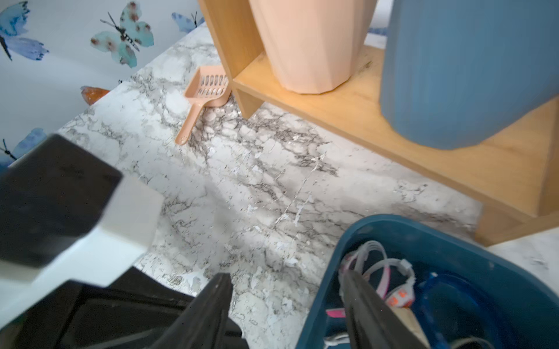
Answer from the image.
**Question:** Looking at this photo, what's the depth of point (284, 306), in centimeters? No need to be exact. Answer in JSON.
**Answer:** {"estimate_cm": 21}

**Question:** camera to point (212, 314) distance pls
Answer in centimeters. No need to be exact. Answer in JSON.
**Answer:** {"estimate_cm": 8}

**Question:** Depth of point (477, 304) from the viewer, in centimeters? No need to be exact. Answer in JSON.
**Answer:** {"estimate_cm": 18}

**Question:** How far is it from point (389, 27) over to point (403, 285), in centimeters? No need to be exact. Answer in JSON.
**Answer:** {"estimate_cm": 21}

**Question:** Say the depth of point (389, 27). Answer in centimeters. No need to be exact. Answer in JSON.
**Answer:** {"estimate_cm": 15}

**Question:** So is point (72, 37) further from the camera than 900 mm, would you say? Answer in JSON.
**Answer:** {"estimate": false}

